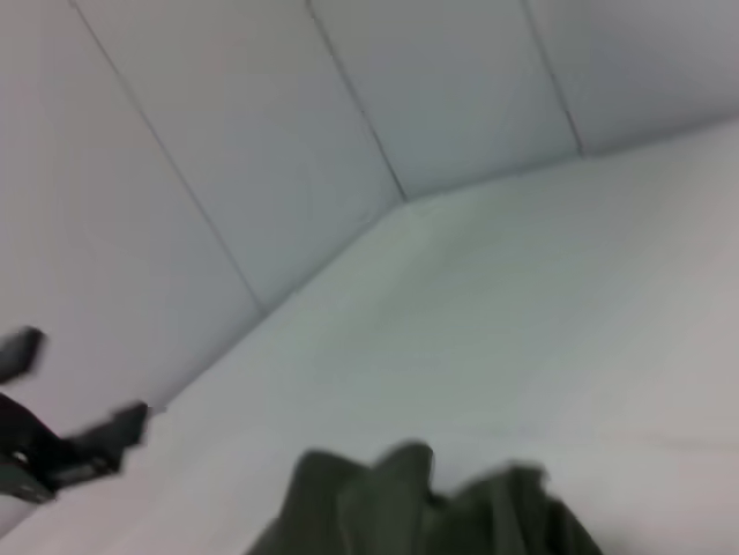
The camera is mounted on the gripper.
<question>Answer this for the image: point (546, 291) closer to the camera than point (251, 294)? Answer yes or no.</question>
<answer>yes</answer>
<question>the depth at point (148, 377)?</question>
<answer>approx. 39.0 inches</answer>
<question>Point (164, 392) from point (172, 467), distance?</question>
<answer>approx. 9.4 inches</answer>
